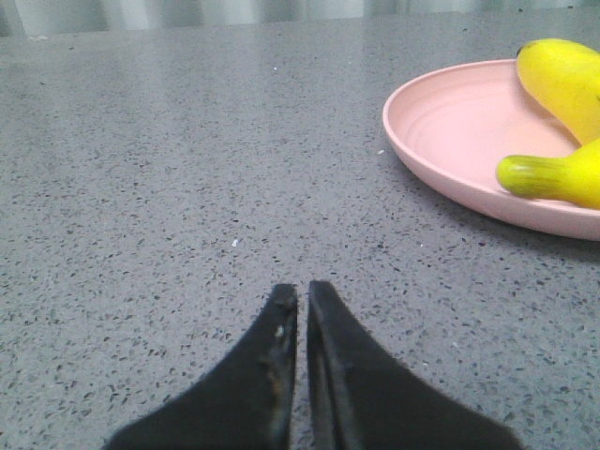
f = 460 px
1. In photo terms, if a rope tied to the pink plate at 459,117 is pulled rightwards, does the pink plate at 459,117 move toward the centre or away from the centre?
away from the centre
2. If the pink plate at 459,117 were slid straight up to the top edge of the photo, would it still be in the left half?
no
